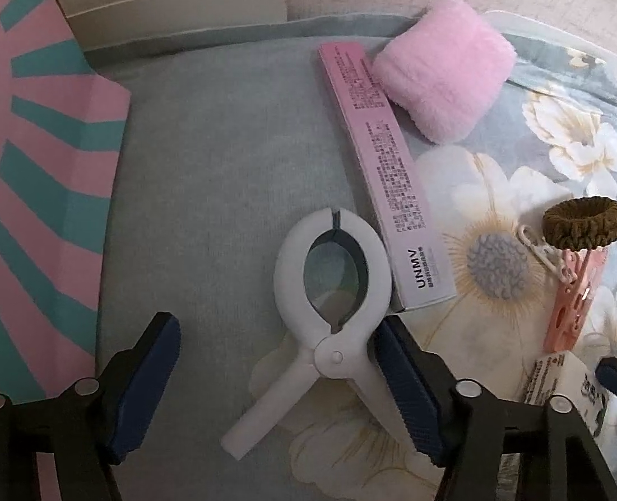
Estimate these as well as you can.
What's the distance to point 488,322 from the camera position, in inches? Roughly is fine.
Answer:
6 in
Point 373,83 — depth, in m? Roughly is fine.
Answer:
0.16 m
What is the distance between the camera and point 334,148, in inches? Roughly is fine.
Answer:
6 in
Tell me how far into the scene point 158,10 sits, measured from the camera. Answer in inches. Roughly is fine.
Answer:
5 in
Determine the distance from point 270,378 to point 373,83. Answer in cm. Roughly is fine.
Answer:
15 cm
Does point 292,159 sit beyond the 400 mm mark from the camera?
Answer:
no
